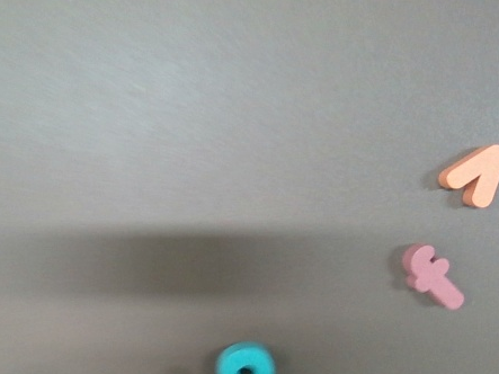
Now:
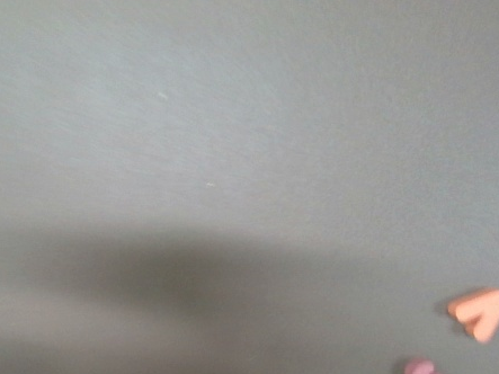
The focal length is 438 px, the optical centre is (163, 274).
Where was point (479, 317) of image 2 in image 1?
[475, 181]
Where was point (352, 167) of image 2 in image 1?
[297, 34]
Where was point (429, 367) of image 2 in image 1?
[429, 253]
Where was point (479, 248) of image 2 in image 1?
[462, 101]
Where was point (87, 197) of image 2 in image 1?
[9, 128]
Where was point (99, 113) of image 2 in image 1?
[1, 28]
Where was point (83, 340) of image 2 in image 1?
[41, 290]
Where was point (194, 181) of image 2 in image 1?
[123, 86]
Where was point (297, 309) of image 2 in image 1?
[268, 211]
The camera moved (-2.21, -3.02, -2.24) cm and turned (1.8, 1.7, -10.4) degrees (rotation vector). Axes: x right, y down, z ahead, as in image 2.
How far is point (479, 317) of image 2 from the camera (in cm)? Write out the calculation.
Match in image 1: (475, 181)
Lens distortion: small
Corrected for the turn = (475, 181) rotated by (-1.8, -1.7, 10.4) degrees = (465, 252)
Parallax in y = 252 − 317 = -65 px
Pixels from centre = 252 − 274 = -22 px
Depth = (focal length × move down − pixels from centre × move ahead) / parallax = (438 × (-3.02) − (-22) × (-2.24)) / (-65) = (-1322.76 − 49.28) / (-65) = -1372.04 / (-65) = 21.1 cm
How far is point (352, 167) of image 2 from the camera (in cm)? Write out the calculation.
Match in image 1: (297, 34)
Lens distortion: small
Corrected for the turn = (297, 34) rotated by (-1.8, -1.7, 10.4) degrees = (320, 80)
Parallax in y = 80 − 167 = -87 px
Pixels from centre = 80 − 274 = -194 px
Depth = (focal length × move down − pixels from centre × move ahead) / parallax = (438 × (-3.02) − (-194) × (-2.24)) / (-87) = (-1322.76 − 434.56) / (-87) = -1757.32 / (-87) = 20.2 cm
